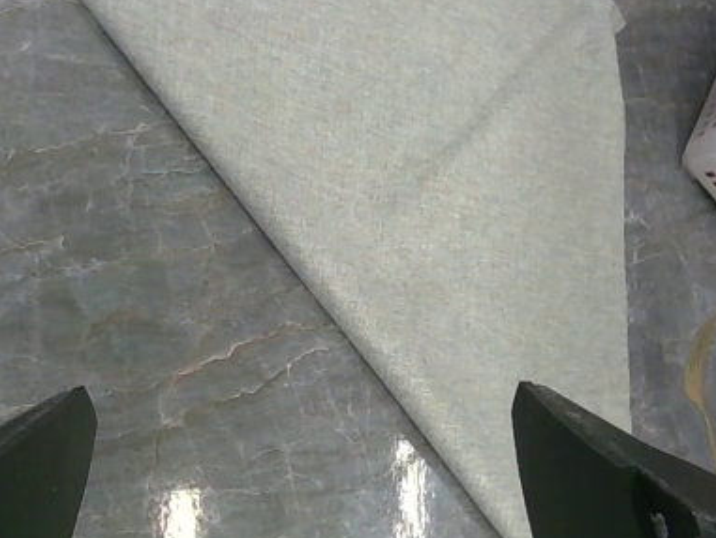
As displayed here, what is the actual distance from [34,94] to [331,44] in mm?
168

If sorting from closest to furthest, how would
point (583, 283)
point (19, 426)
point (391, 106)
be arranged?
point (19, 426)
point (391, 106)
point (583, 283)

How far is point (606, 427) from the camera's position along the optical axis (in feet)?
0.395

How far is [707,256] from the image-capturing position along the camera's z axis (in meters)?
0.584

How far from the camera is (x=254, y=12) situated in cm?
40.2

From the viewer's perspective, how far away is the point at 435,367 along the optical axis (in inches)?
16.55

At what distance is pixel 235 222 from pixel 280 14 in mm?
123

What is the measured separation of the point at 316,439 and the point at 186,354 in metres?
0.083

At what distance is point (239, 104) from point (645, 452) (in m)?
0.317

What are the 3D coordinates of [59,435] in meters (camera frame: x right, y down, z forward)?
(-0.053, 0.029, 0.125)

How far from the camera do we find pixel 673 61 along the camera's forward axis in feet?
1.984

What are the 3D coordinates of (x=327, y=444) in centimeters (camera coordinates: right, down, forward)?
(-1.6, 9.2, 38.3)

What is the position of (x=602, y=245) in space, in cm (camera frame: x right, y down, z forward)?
(16.7, -1.6, 51.9)

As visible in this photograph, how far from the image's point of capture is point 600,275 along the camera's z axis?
513 mm

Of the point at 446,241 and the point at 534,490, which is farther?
the point at 446,241

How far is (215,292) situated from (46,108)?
0.117 metres

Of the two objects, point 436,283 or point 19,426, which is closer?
point 19,426

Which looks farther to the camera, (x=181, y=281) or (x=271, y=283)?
(x=271, y=283)

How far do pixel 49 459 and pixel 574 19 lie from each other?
51.6 centimetres

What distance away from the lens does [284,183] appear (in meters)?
0.390

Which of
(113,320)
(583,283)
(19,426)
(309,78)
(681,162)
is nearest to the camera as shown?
(19,426)

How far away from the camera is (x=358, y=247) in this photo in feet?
1.339

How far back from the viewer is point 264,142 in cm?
38.9
